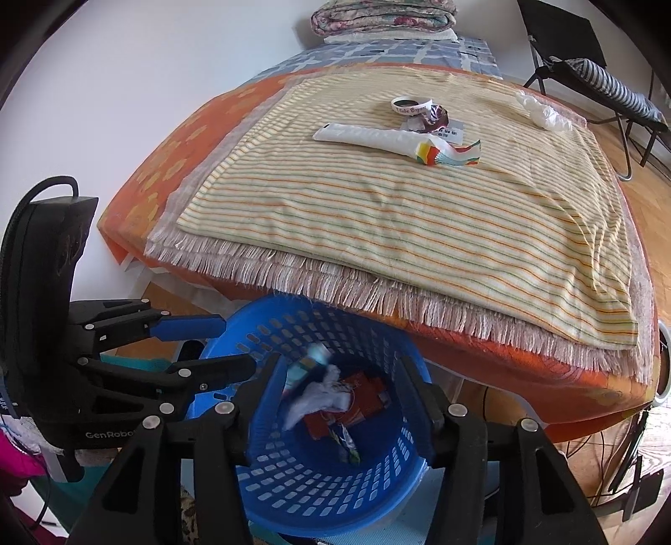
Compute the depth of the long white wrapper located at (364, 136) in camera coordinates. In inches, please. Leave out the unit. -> 10
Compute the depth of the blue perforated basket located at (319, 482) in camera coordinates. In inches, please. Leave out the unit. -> 11
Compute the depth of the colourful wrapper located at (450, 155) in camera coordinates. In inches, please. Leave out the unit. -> 8
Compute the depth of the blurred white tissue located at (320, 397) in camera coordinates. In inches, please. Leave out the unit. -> 15
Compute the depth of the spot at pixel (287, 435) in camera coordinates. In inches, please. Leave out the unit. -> 15
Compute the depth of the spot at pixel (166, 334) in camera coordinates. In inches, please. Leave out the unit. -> 6
